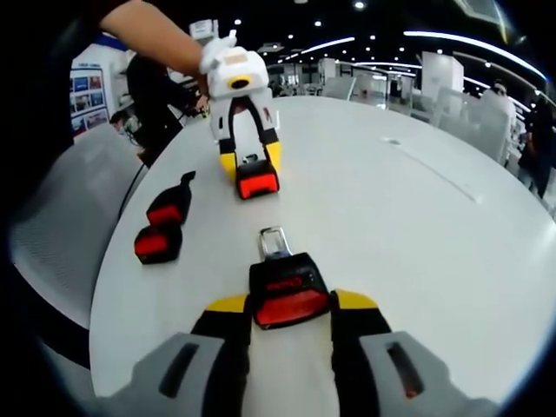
- So how far is the surface at (x=360, y=267) from the surface at (x=270, y=156)?
(a) 7 in
(b) 4 in
- (a) 7 in
- How far is the surface at (x=293, y=182) from me, looking through this camera?
(a) 31 in
(b) 54 in
(c) 10 in
(d) 18 in
- (c) 10 in
- What is the depth separation between the surface at (x=360, y=173) and the surface at (x=372, y=142), the farther of the two?
(a) 25 in
(b) 8 in
(c) 5 in
(d) 14 in
- (c) 5 in
- Looking at this photo, what's the depth of the surface at (x=293, y=140)?
(a) 11 in
(b) 6 in
(c) 8 in
(d) 16 in
- (d) 16 in
- whether the surface at (x=270, y=156) is farther from the viewer than the surface at (x=360, y=267)
(a) No
(b) Yes
- (b) Yes
- Tell me the distance from the viewpoint to the surface at (x=231, y=217).
(a) 5 in
(b) 8 in
(c) 3 in
- (b) 8 in
- Based on this photo, what's the distance between the surface at (x=293, y=182) and the surface at (x=360, y=173)?
(a) 3 in
(b) 4 in
(c) 2 in
- (b) 4 in
